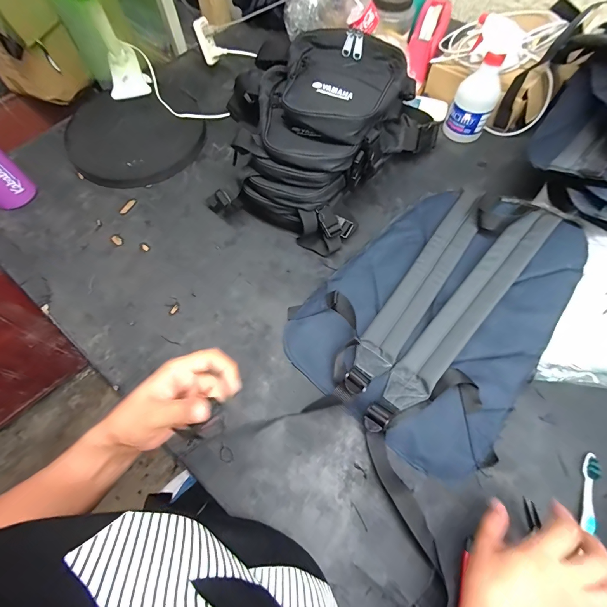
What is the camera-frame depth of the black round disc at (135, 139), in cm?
64.5
